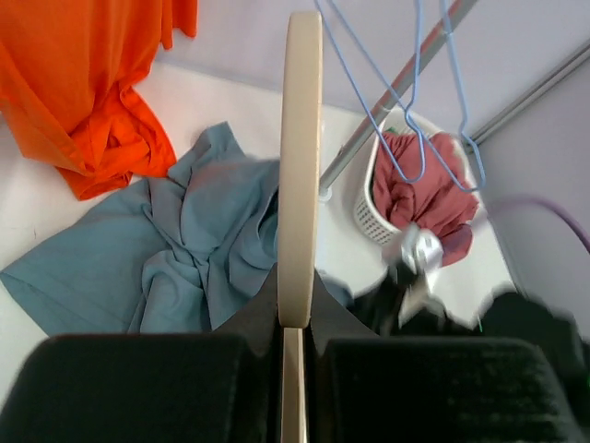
the depth at the spot at pixel [560, 21] in centimetres? Number only.
=> 75.8
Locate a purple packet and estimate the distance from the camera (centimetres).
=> Not found.
Locate any shirt and estimate the distance from the camera (centimetres).
=> [176, 259], 52.9 centimetres
